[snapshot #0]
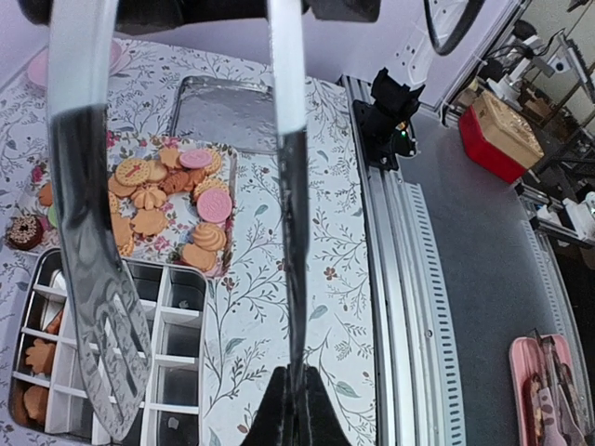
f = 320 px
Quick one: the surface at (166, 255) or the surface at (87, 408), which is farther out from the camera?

The surface at (166, 255) is the farther one.

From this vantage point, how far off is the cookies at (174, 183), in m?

It's about 0.380 m away.

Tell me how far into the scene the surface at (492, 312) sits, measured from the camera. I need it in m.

Around 0.448 m.

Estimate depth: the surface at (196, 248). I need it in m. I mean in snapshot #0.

It's about 0.348 m away.

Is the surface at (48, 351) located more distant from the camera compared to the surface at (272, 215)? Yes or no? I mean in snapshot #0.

No.

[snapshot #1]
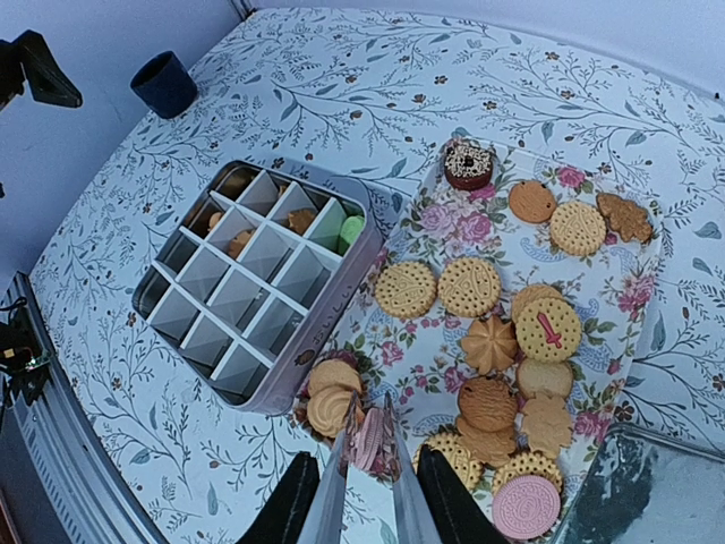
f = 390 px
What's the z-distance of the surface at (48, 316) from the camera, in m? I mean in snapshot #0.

0.255 m.

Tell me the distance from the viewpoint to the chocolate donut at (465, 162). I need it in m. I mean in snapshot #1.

I'd say 0.325 m.

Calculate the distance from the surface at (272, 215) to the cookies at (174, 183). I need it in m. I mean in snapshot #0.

Best guess: 0.137 m.

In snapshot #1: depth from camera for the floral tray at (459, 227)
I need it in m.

That's 0.318 m.

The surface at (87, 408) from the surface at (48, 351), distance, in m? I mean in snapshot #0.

Roughly 0.068 m.

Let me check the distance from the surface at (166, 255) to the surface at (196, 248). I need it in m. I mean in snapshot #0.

The distance is about 0.037 m.

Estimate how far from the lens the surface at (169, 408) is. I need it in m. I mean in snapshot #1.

Somewhere near 0.327 m.

